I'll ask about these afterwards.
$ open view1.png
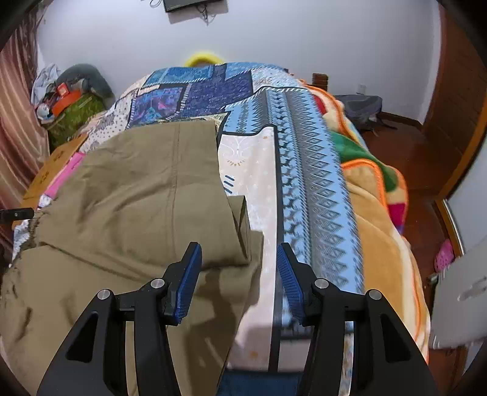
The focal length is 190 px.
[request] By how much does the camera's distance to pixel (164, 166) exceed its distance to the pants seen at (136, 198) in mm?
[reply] Roughly 38 mm
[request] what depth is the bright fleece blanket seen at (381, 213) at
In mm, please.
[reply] Roughly 181 mm
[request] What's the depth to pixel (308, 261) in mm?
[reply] Roughly 165 mm
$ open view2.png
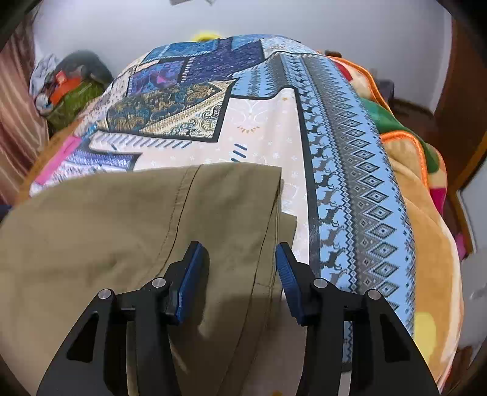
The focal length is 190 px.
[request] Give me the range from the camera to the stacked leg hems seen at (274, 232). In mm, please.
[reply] Roughly 117 mm
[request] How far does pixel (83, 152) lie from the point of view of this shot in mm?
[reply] Roughly 166 mm
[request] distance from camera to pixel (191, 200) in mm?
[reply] Roughly 121 mm
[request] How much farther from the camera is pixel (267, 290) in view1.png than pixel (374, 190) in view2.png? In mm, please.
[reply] 31 mm
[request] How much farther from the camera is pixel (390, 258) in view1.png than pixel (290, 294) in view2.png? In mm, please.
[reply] 65 mm
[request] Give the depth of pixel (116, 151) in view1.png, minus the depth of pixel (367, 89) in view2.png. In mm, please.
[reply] 65 mm
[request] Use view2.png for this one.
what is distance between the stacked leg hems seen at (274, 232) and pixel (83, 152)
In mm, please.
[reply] Roughly 231 mm
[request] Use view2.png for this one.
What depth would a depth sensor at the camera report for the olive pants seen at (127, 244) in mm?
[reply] Roughly 109 mm
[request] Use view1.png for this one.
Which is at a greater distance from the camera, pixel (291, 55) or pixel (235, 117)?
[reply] Pixel (291, 55)
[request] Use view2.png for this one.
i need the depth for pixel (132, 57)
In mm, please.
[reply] Roughly 959 mm
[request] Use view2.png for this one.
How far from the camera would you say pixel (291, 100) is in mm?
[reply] Roughly 189 mm
